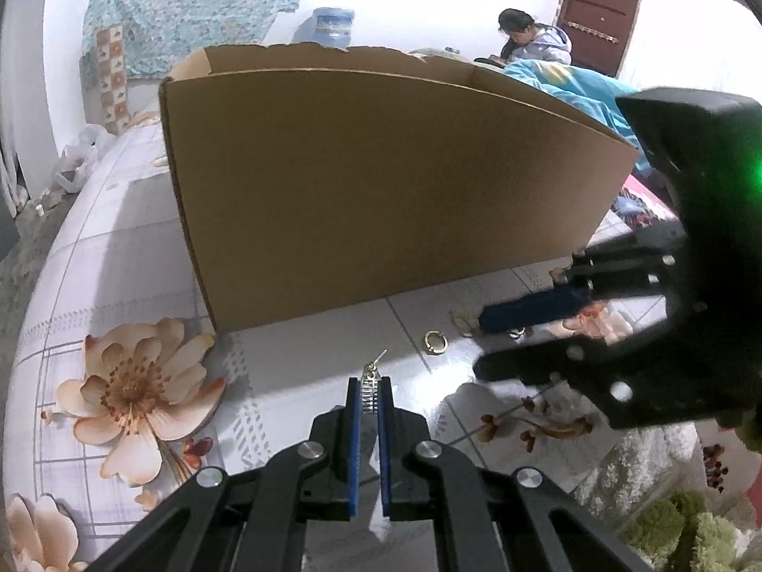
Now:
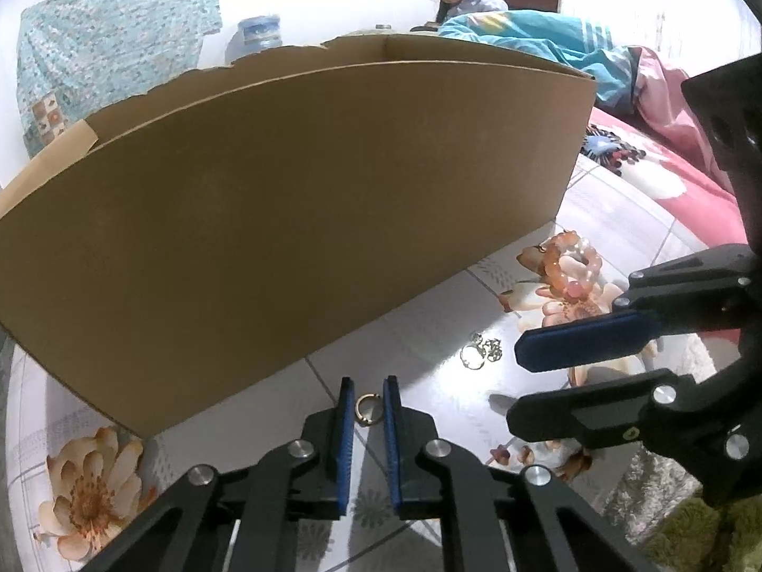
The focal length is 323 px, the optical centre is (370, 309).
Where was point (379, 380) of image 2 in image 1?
[443, 328]
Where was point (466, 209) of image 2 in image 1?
[529, 219]
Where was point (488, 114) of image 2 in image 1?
[564, 155]
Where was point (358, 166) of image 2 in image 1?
[487, 161]
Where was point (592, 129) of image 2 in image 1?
[624, 191]
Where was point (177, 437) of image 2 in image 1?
[256, 337]
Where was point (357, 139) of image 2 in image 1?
[494, 144]
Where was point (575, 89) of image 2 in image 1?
[618, 154]
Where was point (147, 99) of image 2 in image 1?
[266, 52]
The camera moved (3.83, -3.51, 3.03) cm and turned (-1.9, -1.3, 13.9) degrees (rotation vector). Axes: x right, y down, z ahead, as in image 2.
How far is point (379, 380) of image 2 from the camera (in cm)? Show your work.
In image 1: (443, 328)
Lens distortion: small
Corrected for the turn = (443, 328) rotated by (1.9, 1.3, -13.9) degrees = (452, 298)
Disparity in y = 298 - 380 = -82 px
Pixels from centre = 298 - 309 = -11 px
Depth = (focal length × move down - pixels from centre × move ahead) / disparity = (323 × (-3.51) - (-11) × 3.03) / (-82) = (-1133.73 - (-33.33)) / (-82) = -1100.4 / (-82) = 13.4 cm
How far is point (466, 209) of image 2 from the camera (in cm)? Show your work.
In image 1: (529, 219)
Lens distortion: too large to triangulate
Depth ≈ 13.2 cm
